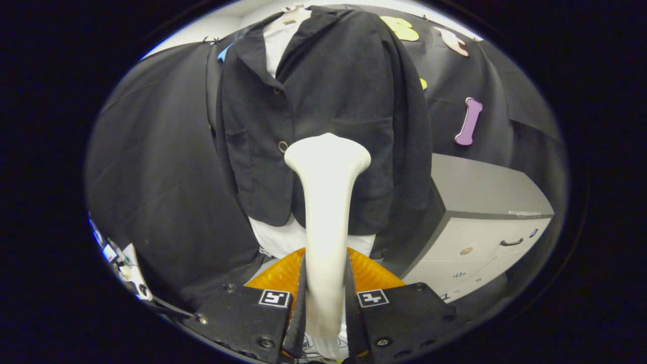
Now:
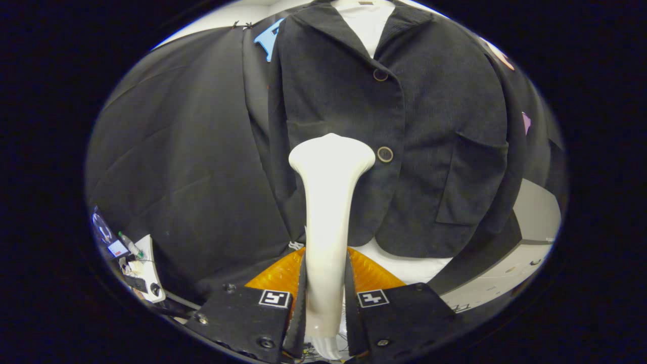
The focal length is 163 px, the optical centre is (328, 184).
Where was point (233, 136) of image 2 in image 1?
[197, 150]
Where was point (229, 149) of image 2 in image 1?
[194, 161]
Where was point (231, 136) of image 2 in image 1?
[195, 150]
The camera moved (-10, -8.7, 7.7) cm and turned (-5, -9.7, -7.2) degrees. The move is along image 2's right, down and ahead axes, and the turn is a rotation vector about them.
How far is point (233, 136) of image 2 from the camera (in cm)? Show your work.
In image 1: (197, 150)
Lens distortion: too large to triangulate
Depth ≈ 63.9 cm
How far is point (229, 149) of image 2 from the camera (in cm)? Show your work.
In image 1: (194, 161)
Lens distortion: too large to triangulate
Depth ≈ 63.5 cm
